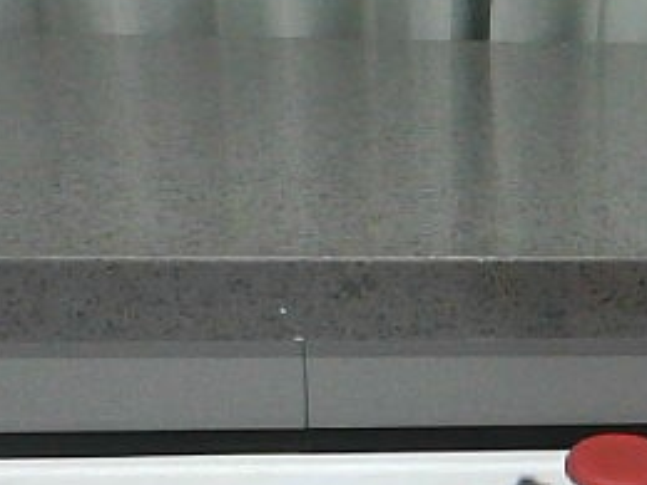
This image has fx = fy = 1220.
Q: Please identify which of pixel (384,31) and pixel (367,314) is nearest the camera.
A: pixel (367,314)
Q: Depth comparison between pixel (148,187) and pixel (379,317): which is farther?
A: pixel (148,187)
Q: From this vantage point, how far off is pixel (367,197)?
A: 0.634 m
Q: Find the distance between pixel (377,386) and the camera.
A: 0.572 m
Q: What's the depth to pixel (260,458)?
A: 0.572 m
